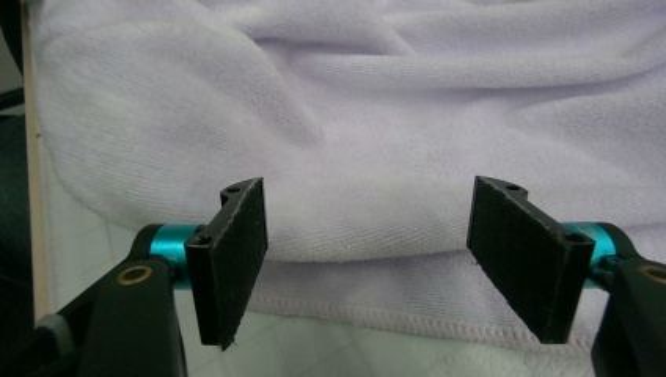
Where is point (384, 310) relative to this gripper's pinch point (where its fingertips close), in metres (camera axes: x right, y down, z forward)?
(0.010, 0.037, 0.010)

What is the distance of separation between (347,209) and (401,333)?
0.049 metres

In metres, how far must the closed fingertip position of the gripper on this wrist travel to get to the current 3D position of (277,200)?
0.045

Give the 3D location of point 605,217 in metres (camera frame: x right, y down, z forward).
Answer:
(0.113, 0.012, 0.140)

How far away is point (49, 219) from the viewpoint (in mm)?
155

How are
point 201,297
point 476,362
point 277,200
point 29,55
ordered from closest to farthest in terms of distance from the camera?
point 201,297
point 476,362
point 277,200
point 29,55

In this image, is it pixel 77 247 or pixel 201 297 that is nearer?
pixel 201 297

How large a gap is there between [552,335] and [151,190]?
0.144 m

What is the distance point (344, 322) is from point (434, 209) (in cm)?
5.4

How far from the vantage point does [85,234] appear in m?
0.149

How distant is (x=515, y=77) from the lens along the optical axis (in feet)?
0.583

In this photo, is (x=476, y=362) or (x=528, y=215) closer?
(x=528, y=215)

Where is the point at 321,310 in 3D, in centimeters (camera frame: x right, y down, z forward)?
(-0.4, 4.5, 12.5)

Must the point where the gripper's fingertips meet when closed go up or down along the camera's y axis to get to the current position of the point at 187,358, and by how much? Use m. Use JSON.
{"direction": "down", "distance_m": 0.052}

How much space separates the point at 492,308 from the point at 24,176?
0.376 meters

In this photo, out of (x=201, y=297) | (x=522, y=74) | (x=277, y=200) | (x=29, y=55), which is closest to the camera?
(x=201, y=297)

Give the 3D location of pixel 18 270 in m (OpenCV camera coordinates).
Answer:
(-0.247, 0.065, 0.267)

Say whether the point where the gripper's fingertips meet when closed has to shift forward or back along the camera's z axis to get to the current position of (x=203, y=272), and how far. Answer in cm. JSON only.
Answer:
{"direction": "back", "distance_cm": 4.7}

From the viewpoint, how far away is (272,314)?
0.410ft

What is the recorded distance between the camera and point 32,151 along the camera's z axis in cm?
18.1

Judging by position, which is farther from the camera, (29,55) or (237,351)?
(29,55)

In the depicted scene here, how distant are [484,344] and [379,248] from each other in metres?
0.047

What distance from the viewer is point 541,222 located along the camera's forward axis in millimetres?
73

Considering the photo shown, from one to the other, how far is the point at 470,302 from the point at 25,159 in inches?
14.86

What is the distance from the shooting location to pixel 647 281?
6.1 cm

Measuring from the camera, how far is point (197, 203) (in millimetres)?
142

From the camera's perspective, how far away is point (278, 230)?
0.131 meters
